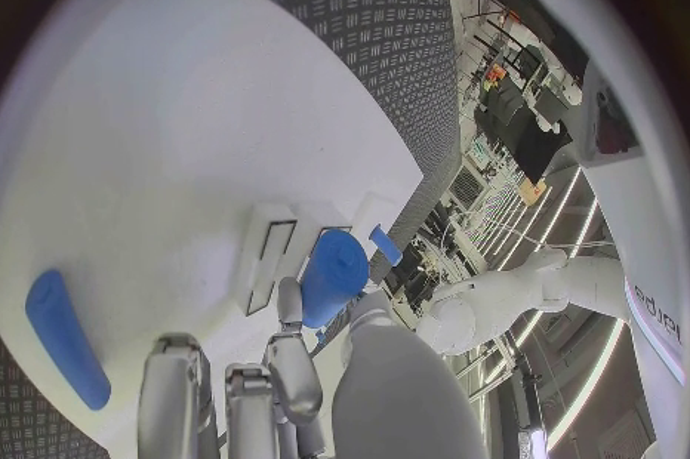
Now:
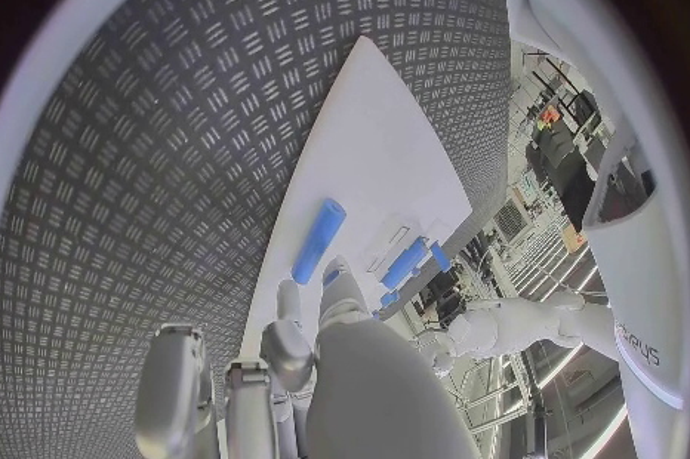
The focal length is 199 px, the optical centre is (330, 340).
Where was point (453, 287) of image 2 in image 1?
[418, 268]
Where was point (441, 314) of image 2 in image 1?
[410, 296]
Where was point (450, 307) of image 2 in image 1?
[418, 287]
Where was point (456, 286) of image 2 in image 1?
[421, 265]
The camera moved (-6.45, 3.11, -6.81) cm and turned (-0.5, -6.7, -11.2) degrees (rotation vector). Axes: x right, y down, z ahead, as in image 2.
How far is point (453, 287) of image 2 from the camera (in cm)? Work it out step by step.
Same point in image 1: (418, 268)
Lens distortion: too large to triangulate
Depth by eye ≈ 158.2 cm
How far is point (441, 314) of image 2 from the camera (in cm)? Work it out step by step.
Same point in image 1: (410, 296)
Lens distortion: too large to triangulate
Depth by eye ≈ 179.1 cm
